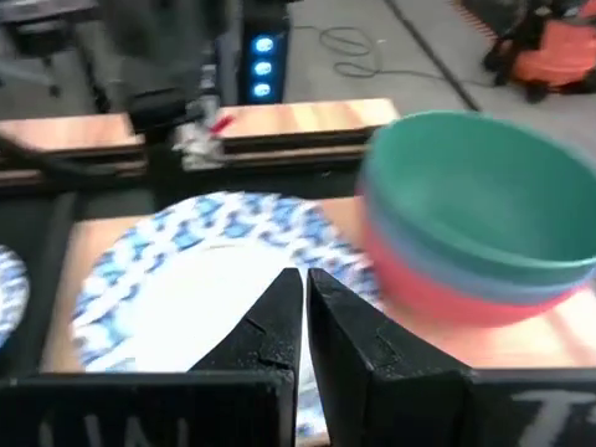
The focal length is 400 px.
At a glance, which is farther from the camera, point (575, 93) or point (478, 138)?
point (575, 93)

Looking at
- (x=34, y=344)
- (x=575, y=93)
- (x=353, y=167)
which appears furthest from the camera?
(x=575, y=93)

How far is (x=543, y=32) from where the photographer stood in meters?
2.382

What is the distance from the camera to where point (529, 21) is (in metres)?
2.423

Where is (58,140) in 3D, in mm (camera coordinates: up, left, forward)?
(136, 395, 639)

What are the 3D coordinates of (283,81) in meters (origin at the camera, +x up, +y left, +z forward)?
(0.740, 0.078, 2.100)

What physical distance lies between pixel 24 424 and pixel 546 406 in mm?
48

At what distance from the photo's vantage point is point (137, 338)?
258 mm

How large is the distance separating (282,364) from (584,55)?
3053 mm

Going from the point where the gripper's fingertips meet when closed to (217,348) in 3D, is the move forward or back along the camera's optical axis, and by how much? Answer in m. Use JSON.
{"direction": "back", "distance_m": 0.045}

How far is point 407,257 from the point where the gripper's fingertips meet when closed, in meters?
0.139

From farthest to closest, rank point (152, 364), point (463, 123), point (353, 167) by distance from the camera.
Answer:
point (353, 167) > point (463, 123) > point (152, 364)

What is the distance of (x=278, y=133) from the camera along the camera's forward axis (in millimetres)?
662

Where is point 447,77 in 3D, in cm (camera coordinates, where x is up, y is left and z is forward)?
(95.6, -97.5, 269.7)

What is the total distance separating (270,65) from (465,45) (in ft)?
5.904

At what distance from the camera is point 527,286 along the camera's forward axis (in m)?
0.218

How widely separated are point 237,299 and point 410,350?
0.780 ft

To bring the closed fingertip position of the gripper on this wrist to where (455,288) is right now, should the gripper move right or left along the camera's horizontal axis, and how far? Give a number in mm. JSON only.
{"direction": "right", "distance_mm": 83}

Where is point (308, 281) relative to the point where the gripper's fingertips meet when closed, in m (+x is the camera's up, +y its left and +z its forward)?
(0.004, 0.001, -0.010)

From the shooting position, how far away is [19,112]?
83.20 inches

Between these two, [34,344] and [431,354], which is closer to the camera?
[431,354]

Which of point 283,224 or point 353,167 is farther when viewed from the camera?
point 353,167

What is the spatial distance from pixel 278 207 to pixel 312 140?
379 millimetres

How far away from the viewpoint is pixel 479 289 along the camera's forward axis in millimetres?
222

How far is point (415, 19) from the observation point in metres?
3.325

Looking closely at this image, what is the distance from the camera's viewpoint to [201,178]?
0.596 metres

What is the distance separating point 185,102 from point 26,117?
2113mm
